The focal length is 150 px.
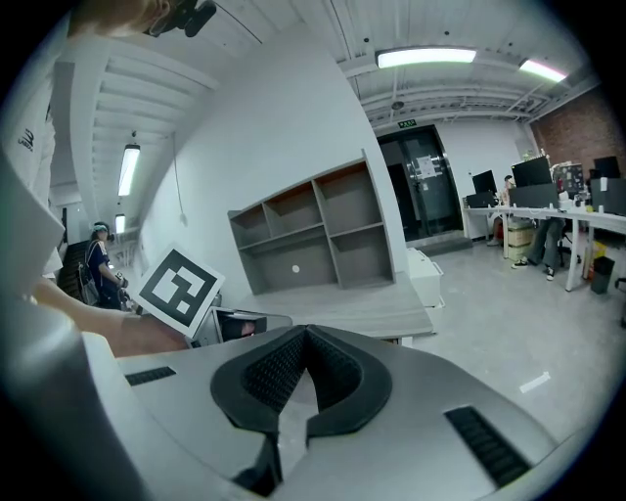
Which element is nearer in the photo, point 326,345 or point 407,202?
point 326,345

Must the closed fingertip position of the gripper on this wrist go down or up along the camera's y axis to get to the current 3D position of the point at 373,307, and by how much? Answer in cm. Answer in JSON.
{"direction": "down", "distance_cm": 15.8}

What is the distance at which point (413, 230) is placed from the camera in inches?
110.47

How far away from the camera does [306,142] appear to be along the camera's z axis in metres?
0.73

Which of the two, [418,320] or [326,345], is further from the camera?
[418,320]

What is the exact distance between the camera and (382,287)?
2.001 feet

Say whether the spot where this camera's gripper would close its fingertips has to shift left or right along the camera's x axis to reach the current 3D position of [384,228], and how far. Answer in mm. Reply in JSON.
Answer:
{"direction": "right", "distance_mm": 321}

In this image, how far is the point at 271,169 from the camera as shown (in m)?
0.84

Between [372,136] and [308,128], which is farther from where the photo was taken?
[308,128]

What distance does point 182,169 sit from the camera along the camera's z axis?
1.22 meters

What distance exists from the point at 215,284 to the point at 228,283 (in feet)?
4.31

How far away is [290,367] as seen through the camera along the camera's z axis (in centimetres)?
8.3

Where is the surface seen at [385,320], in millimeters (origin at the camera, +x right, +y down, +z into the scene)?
(231, 220, 402)

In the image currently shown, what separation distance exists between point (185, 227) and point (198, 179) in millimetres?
585

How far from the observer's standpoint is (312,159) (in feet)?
2.43

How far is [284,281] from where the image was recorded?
985mm

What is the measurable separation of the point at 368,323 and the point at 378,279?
339 mm

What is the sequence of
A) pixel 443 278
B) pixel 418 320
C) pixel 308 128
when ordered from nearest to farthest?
pixel 418 320 < pixel 308 128 < pixel 443 278

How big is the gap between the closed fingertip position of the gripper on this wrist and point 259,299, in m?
0.86

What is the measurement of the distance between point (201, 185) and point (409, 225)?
3.56m

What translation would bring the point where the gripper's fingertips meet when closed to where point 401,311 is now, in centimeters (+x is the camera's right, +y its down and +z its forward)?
(30.0, 14.9, 30.7)

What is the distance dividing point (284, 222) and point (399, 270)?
708mm

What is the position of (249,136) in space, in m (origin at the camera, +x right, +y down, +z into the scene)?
(-0.429, -0.793, 0.843)

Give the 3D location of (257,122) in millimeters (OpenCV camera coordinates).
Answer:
(-369, -876, 801)

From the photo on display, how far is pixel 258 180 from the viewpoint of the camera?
35.01 inches

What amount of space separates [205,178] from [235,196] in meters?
0.46

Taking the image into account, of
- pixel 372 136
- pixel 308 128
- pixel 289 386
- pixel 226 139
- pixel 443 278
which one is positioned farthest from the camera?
pixel 443 278
